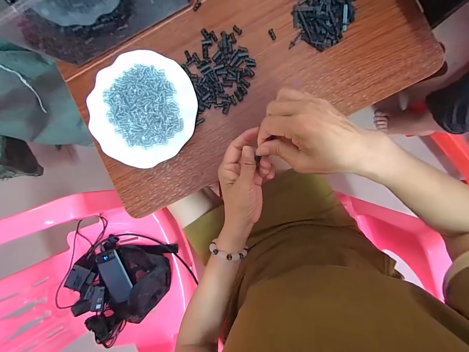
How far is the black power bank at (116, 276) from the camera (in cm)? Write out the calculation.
Opposite edges: (103, 252), (126, 301)
Physical size: about 15.5 cm
Size in the image = sqrt((126 - 103)^2 + (301 - 252)^2) = 54 px
Focal length: about 220 px
Distance = focal length * physical size / size in the image = 220 * 15.5 / 54 = 63.1 cm
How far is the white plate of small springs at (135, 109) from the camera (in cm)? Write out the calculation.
Opposite edges: (141, 49), (142, 169)
Physical size: about 20.5 cm
Size in the image = sqrt((142 - 141)^2 + (169 - 49)^2) = 120 px
Distance = focal length * physical size / size in the image = 220 * 20.5 / 120 = 37.6 cm
